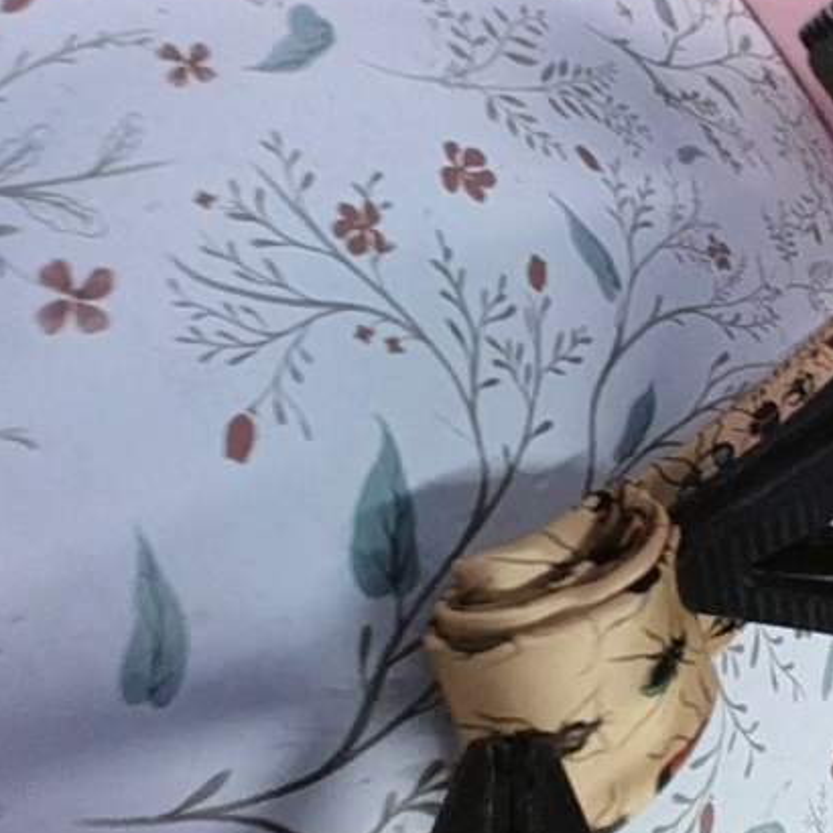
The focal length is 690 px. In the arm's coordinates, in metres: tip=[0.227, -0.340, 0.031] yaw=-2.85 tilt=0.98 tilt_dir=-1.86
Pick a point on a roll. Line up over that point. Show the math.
Roll: at (569, 638)
Where the gripper would land: (415, 743)
Offset right in the picture ≈ 0.008 m
Offset up in the picture ≈ 0.020 m
Picture right, in the arm's axes = (cos(yaw), sin(yaw)) = (cos(-2.85), sin(-2.85)) = (-0.958, -0.287)
Picture up, in the arm's axes = (-sin(yaw), cos(yaw)) = (0.287, -0.958)
Move = offset right × picture right + offset up × picture up = 0.008 × (-0.958, -0.287) + 0.020 × (0.287, -0.958) = (-0.002, -0.021) m
Goal = tip + move = (0.227, -0.340) + (-0.002, -0.021) = (0.225, -0.361) m
Length of the move = √((-0.002)² + (-0.021)²) = 0.021 m
Lined up to begin with (within 0.02 m)? 0.021 ≥ 0.02, so no
